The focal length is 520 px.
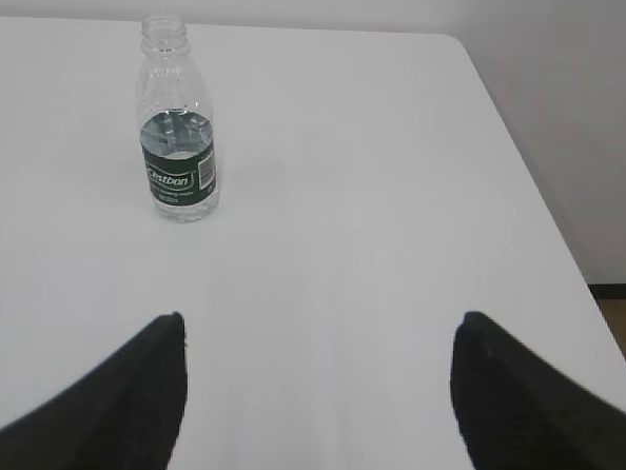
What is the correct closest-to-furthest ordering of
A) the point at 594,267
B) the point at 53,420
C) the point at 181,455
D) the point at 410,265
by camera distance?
the point at 53,420 < the point at 181,455 < the point at 410,265 < the point at 594,267

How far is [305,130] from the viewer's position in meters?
0.54

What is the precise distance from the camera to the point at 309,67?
0.62 meters

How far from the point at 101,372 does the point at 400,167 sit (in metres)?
0.45

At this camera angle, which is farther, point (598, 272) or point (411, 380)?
point (598, 272)

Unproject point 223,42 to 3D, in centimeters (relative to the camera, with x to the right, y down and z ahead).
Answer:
(-11.1, -24.0, 64.4)

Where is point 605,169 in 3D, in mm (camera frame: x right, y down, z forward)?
(531, -120, 935)

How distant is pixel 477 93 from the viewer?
0.62 meters

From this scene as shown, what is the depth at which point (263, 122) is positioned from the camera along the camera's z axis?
0.54 meters

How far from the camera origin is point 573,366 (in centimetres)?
38.1

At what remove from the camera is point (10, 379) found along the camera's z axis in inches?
13.28

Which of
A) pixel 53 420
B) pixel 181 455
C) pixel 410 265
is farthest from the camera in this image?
pixel 410 265

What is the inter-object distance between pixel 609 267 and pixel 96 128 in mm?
1132

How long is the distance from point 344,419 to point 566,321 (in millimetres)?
197

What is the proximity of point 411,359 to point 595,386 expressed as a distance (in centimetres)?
13.2

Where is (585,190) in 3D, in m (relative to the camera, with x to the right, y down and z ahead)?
(0.518, -0.085, 0.980)

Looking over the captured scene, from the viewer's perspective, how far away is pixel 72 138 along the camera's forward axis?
1.637 ft

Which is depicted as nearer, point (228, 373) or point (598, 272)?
point (228, 373)

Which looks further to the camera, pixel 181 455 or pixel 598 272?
pixel 598 272

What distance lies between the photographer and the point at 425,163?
52.4 centimetres

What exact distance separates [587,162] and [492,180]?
51.8cm

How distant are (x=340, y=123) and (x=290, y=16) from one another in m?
0.24

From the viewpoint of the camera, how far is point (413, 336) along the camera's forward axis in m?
0.39
